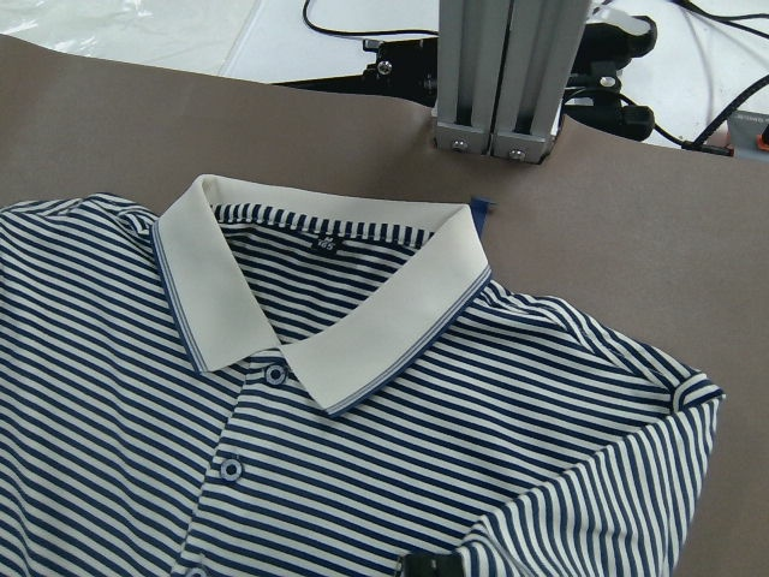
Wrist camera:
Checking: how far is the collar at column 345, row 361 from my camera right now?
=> About 284 mm
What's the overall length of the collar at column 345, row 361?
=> About 160 mm
